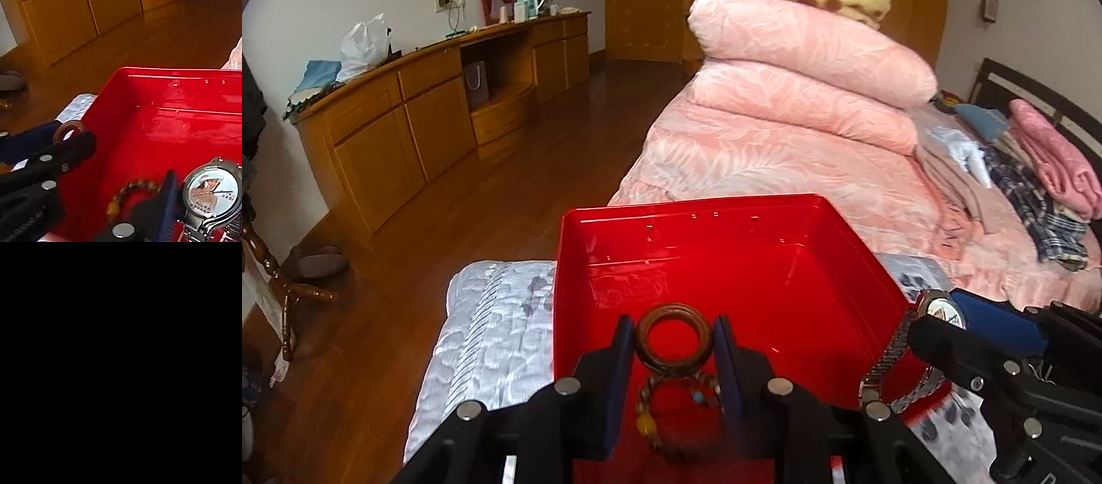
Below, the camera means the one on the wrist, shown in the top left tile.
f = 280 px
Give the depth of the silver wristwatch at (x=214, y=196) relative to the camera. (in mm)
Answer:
roughly 110 mm
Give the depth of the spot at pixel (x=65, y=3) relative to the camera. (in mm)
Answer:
roughly 1459 mm
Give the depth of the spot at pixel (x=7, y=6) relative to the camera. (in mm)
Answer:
roughly 1532 mm
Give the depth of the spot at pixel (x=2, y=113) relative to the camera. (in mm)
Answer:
roughly 1493 mm
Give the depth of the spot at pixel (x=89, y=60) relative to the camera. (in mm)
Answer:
roughly 1572 mm
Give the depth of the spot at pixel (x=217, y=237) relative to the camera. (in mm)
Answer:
roughly 106 mm
